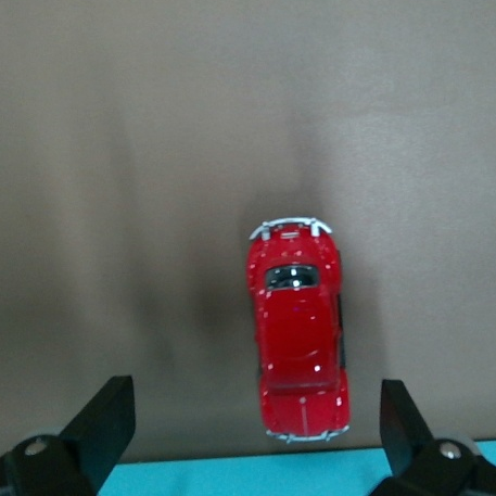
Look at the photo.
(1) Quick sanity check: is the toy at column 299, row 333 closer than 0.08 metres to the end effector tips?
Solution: yep
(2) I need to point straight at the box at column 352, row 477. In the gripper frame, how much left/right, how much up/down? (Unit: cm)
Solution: 4.2 centimetres to the right and 6.4 centimetres down
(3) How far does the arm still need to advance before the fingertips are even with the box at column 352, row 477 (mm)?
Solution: around 35 millimetres
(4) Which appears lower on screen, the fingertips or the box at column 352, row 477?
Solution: the box at column 352, row 477
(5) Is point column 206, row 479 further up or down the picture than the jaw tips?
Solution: down
